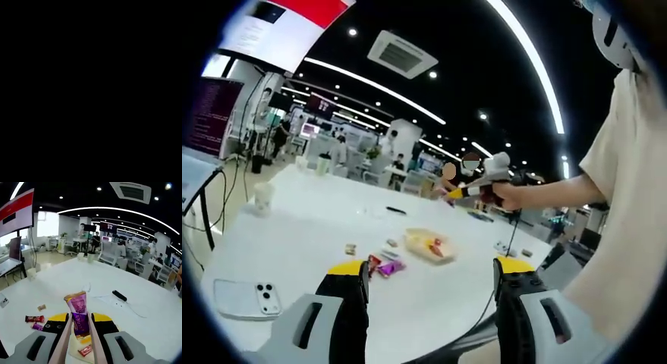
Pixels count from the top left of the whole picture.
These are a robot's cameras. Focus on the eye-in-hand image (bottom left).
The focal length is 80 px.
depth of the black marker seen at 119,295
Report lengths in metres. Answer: Approx. 0.499 m.
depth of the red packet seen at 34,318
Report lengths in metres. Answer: Approx. 0.250 m.
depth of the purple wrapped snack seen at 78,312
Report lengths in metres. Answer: Approx. 0.104 m.
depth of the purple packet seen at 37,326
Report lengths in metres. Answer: Approx. 0.222 m.
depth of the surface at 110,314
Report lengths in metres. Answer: Approx. 0.373 m.
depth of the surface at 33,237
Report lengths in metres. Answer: Approx. 3.405 m.
